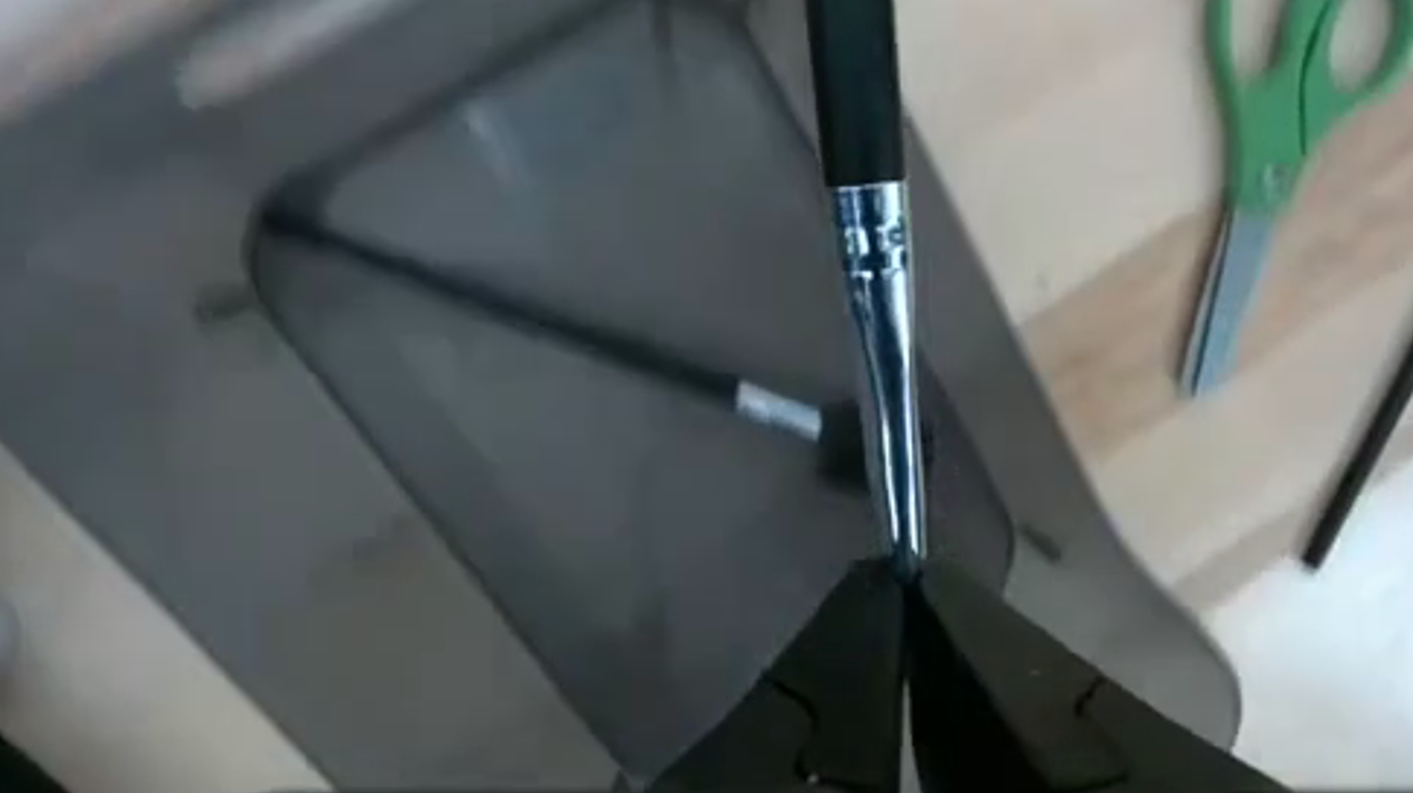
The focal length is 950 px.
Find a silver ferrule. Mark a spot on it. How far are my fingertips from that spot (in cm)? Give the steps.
Where the fingertips would meet: pixel (912, 607), depth ≈ 11.0 cm
Silver ferrule: pixel (872, 208), depth ≈ 9.0 cm
Ahead = object depth − fingertip depth = 9.0 − 11.0 = -2.0 cm
Right of the fingertips ≈ -0.6 cm
Down from the fingertips ≈ -4.1 cm
Total distance = √(ahead² + right² + down²) = √((-2.0)² + (-0.6)² + (-4.1)²) = 4.6 cm
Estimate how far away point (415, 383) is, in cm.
21.0
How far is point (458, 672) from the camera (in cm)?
23.0
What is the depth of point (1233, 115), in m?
0.23
